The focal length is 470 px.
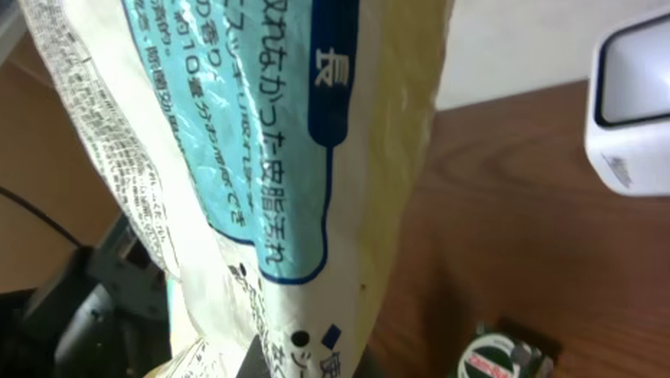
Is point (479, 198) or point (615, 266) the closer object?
point (615, 266)

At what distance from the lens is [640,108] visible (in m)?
0.38

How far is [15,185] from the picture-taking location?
32.88 inches

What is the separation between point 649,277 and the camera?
35.9cm

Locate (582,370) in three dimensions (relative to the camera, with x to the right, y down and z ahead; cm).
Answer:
(18.0, 13.3, 35.4)

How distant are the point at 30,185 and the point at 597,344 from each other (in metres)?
0.92

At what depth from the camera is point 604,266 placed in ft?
1.27

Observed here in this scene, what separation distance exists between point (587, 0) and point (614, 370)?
0.32 m

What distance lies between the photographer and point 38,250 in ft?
2.87

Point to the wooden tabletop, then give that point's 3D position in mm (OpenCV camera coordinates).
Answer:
[516, 214], at (182, 26, 489)

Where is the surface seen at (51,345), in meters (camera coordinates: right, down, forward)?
(-0.161, 0.089, 0.249)

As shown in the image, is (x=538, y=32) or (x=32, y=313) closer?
(x=32, y=313)

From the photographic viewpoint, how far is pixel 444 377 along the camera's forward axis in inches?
17.24

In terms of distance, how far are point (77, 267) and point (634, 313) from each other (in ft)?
1.25

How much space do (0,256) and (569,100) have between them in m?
0.98

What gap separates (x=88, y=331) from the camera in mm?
250

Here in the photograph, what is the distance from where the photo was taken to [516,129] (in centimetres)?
56.7
